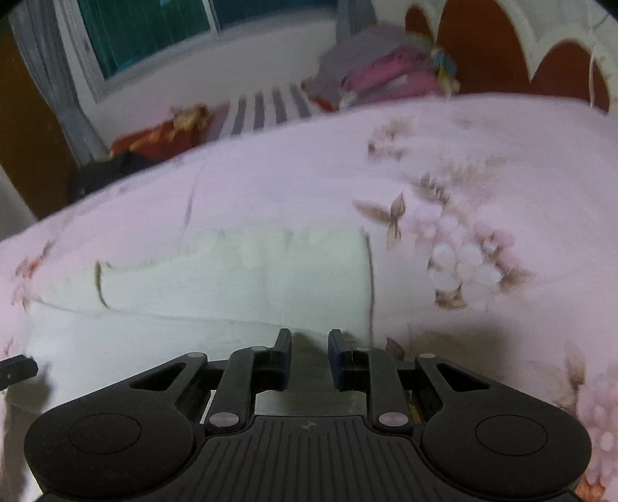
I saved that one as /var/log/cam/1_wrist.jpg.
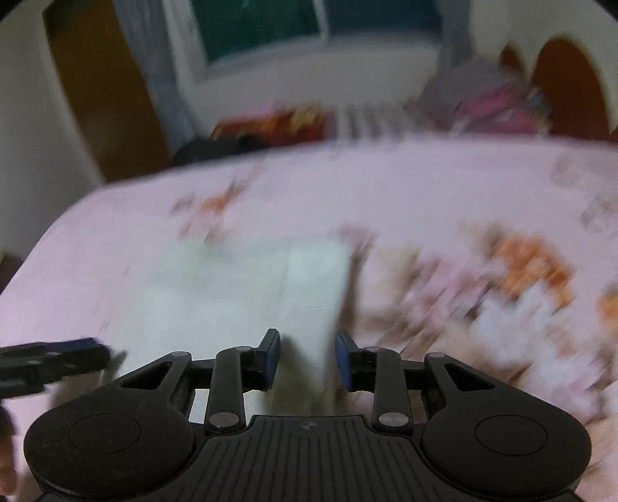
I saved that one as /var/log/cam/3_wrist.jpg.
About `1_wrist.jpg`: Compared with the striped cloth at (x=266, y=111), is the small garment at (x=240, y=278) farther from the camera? No.
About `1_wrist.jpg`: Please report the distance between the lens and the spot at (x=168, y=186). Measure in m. 0.338 m.
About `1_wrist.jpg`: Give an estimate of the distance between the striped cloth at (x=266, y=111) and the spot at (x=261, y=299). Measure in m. That's roughly 1.285 m.
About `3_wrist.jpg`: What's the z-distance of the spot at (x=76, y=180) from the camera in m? That's 1.738 m.
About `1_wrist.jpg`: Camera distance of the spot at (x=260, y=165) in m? It's 0.322 m away.
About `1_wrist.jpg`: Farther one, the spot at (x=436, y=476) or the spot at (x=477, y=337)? I think the spot at (x=477, y=337).
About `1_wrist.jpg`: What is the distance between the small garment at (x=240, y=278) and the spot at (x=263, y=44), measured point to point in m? I'd say 1.701 m.
